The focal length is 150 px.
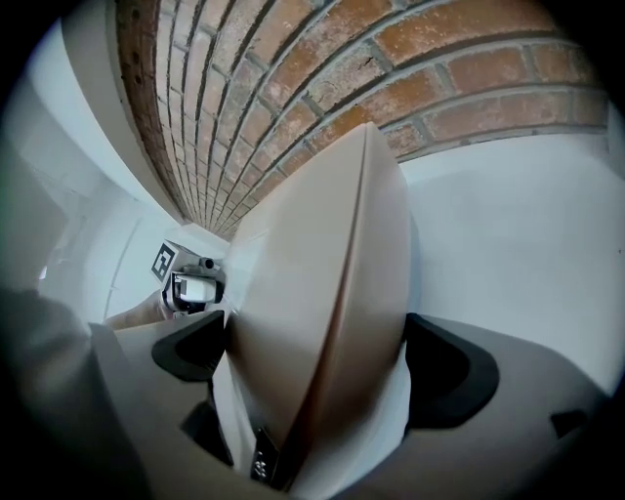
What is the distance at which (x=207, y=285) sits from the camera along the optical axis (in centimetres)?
13.5

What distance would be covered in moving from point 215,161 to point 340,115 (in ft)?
1.38

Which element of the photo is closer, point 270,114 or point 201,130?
point 270,114

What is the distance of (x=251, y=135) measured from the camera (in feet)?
0.87

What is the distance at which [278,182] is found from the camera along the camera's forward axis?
0.40 metres

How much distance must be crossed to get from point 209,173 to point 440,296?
716 mm

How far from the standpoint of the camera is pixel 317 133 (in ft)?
0.73

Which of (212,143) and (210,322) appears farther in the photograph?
(212,143)

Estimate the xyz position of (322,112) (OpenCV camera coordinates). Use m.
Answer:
(0.015, -0.207, 0.186)

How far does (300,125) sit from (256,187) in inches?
11.73

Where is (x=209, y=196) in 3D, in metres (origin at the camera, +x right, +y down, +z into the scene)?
(-0.566, -0.264, 0.693)

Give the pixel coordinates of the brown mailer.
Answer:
[322, 293]

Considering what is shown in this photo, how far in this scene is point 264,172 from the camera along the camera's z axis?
374mm

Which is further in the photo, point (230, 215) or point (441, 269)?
point (230, 215)

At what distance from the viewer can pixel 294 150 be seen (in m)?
0.28

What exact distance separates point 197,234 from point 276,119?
249.9 cm

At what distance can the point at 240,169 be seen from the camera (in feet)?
1.29

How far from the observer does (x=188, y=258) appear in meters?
0.20
